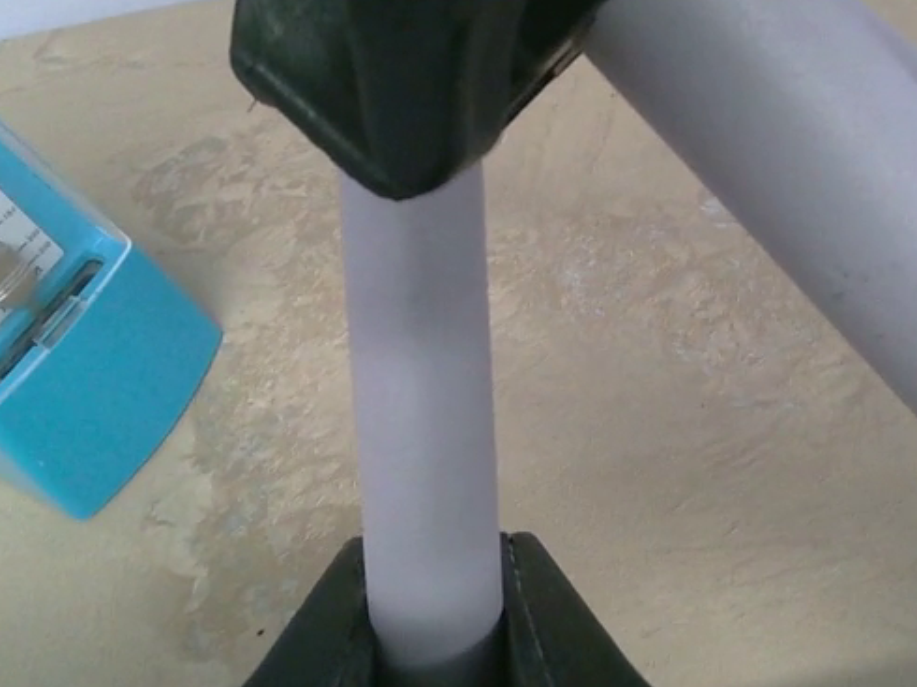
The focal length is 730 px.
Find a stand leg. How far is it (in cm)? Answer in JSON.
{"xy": [418, 307], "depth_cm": 6.7}
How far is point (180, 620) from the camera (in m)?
0.245
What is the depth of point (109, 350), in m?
0.255
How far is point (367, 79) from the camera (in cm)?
5.6
